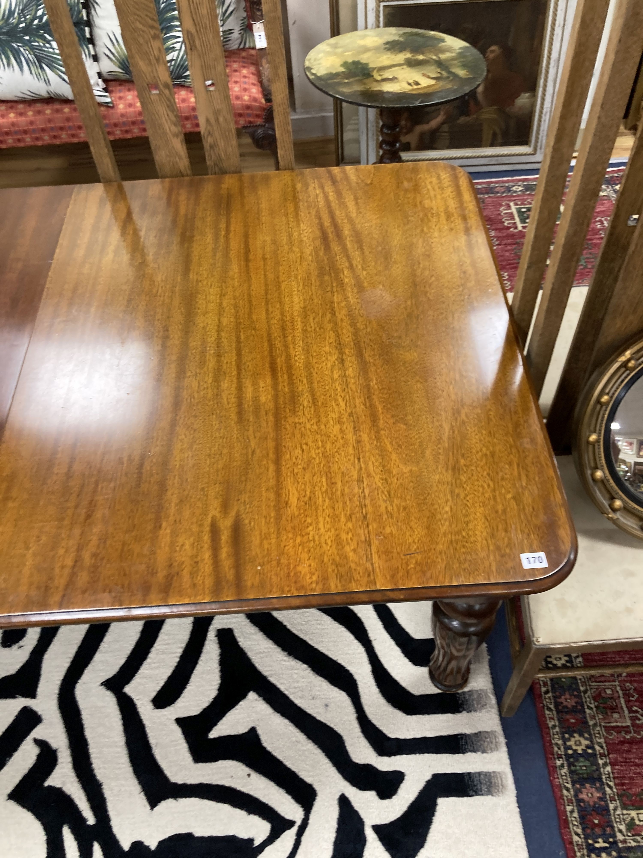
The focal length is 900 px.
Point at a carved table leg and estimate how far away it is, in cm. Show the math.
Pixel: (459, 638)
Edges: (440, 689), (474, 599)
Span in the image = √((474 - 440)² + (689 - 599)²) = 96 px
Actual span ≈ 19.4 cm
Distance = focal length × actual span / span in the image = 900 × 19.4 / 96 = 181.9 cm
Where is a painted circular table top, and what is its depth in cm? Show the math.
Pixel: (394, 68)
Edges: (304, 64), (485, 68)
Span in the image = √((485 - 304)² + (68 - 64)²) = 181 px
Actual span ≈ 51.8 cm
Distance = focal length × actual span / span in the image = 900 × 51.8 / 181 = 257.6 cm
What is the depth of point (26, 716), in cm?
205.4
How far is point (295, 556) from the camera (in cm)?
147.9
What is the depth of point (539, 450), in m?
1.550
